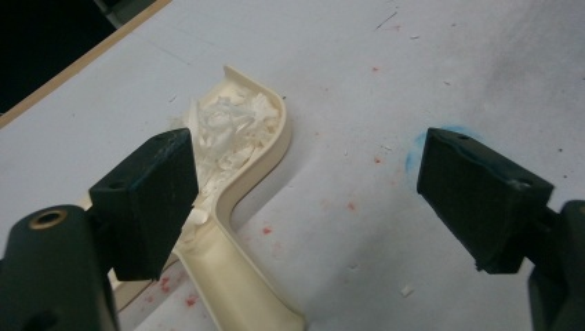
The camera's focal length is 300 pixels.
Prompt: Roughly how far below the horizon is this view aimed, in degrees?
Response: About 52°.

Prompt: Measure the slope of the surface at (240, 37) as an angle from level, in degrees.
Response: About 0°.

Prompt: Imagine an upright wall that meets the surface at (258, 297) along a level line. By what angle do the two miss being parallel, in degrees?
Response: About 89°.

